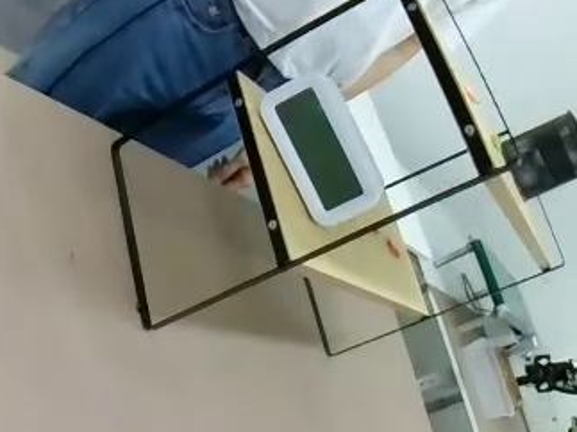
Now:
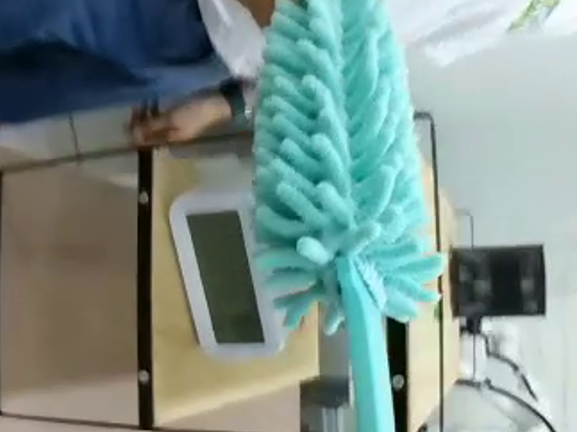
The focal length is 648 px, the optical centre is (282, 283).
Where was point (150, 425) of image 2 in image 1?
[285, 261]
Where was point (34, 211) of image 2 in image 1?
[148, 184]
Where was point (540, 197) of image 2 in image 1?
out of view
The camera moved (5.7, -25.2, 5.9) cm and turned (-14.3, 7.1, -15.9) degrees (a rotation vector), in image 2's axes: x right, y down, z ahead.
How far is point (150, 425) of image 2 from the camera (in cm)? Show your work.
In image 1: (285, 261)
Lens distortion: small
With the camera's turn undone = (285, 261) rotated by (14.3, -7.1, 15.9) degrees = (233, 86)
Parallax in y = 86 - 425 = -339 px
Pixels from centre = 86 - 283 = -197 px
Depth = (focal length × move down - pixels from centre × move ahead) / parallax = (648 × (-25.2) - (-197) × 5.9) / (-339) = (-16329.6 - (-1162.3)) / (-339) = -15167.3 / (-339) = 44.7 cm
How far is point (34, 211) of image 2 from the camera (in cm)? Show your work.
In image 1: (148, 184)
Lens distortion: too large to triangulate
Depth ≈ 55.7 cm
